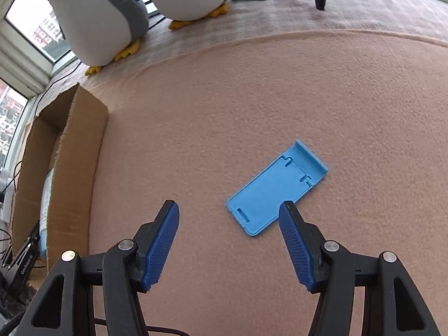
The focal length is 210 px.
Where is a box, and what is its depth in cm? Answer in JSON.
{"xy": [58, 173], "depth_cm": 16.5}
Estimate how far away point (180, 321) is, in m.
0.135
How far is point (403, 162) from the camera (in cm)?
13.0
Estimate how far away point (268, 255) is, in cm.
14.1
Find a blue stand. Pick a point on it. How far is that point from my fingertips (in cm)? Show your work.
Where the fingertips would meet: at (230, 208), depth ~ 12.9 cm
Blue stand: at (276, 188), depth ~ 15.4 cm
Forward = object depth - fingertip depth = 15.4 - 12.9 = 2.5 cm
Right of the fingertips ~ 3.6 cm
Down from the fingertips ~ -0.8 cm
Straight-line distance = sqrt(forward**2 + right**2 + down**2) = sqrt(2.5**2 + 3.6**2 + (-0.8)**2) = 4.5 cm
